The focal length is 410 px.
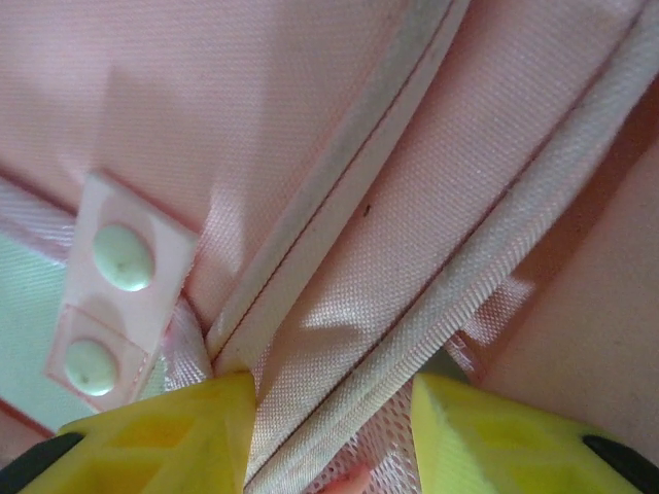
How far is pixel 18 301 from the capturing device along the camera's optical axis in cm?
9.9

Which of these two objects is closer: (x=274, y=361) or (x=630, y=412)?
(x=630, y=412)

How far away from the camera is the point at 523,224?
0.064 meters

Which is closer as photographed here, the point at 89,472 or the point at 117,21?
the point at 89,472

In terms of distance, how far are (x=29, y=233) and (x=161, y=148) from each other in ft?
0.137

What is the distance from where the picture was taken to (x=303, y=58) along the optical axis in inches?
2.67

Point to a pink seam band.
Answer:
(350, 350)

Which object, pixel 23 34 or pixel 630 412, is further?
pixel 23 34

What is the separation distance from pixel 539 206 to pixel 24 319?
0.389 feet

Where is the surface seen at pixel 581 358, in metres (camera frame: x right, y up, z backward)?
(0.041, -0.018, -0.065)

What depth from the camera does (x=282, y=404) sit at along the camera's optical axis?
3.25 inches

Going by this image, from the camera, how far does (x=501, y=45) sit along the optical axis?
63mm

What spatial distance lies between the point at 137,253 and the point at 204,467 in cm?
4.5

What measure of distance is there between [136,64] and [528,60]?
0.071m

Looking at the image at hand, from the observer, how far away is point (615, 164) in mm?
62

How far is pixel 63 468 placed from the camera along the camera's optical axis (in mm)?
55

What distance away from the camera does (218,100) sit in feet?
0.237

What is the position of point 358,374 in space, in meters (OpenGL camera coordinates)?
(0.006, -0.024, -0.078)
